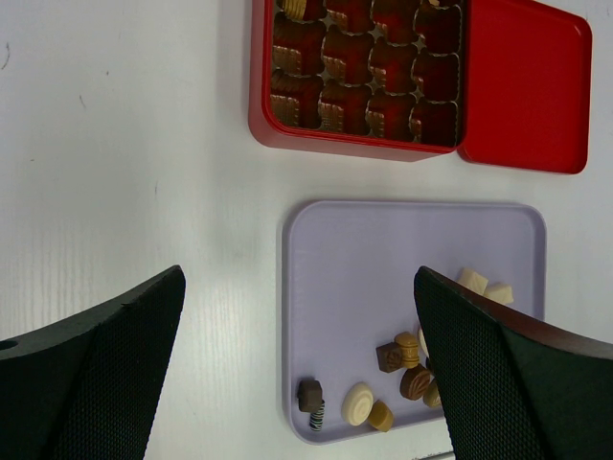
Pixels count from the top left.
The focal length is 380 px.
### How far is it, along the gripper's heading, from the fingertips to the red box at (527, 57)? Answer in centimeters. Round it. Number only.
34

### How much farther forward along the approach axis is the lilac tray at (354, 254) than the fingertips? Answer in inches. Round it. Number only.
5

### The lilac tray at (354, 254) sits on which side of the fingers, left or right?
right

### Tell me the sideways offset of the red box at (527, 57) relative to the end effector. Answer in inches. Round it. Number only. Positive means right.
+10

